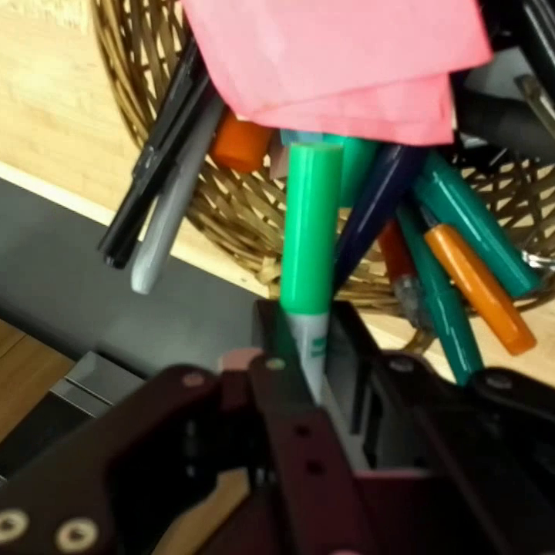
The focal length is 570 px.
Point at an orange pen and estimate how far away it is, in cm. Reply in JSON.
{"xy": [486, 295], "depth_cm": 15.7}
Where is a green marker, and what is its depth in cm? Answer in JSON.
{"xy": [305, 294], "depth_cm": 15.0}
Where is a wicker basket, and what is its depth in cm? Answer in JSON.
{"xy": [127, 25], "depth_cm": 18.9}
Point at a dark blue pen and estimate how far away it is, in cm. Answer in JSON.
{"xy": [398, 164], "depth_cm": 15.0}
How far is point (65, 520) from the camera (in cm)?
8.2
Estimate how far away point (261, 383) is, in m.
0.120
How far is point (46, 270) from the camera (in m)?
2.462
